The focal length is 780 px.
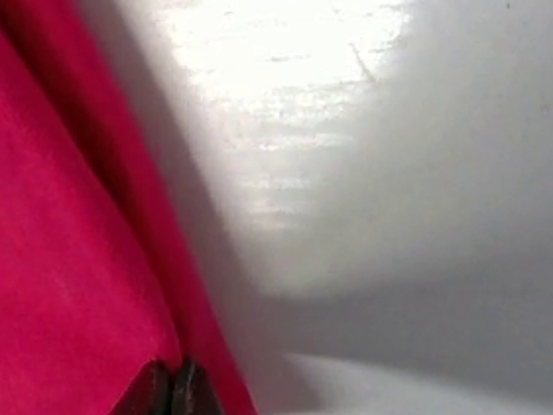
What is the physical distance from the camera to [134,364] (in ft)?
0.497

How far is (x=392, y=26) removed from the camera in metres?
0.109

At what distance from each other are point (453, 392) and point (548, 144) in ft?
0.170

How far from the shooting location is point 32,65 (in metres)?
0.129

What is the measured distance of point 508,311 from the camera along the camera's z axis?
12.5 centimetres

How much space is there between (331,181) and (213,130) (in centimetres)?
2.2

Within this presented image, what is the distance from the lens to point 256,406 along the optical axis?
0.541 feet

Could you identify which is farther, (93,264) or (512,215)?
(93,264)

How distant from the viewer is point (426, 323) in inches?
5.26

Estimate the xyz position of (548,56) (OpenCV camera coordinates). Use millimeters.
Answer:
(34, -19, 103)

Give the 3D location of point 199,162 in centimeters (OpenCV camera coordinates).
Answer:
(-1.4, -0.8, 13.6)

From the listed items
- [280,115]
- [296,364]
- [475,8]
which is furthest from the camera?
[296,364]

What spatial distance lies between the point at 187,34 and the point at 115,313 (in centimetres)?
5.5

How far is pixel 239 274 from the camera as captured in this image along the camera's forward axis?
0.146m

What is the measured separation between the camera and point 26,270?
0.151 metres

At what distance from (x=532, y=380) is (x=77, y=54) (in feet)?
0.303

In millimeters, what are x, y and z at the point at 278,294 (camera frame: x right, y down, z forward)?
(0, 16, 144)

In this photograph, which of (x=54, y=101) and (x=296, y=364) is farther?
(x=296, y=364)

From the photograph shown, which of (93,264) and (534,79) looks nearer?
(534,79)

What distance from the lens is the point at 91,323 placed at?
15.1 cm

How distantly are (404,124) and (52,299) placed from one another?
79 mm

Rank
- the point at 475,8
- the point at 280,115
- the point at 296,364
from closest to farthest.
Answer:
the point at 475,8 → the point at 280,115 → the point at 296,364
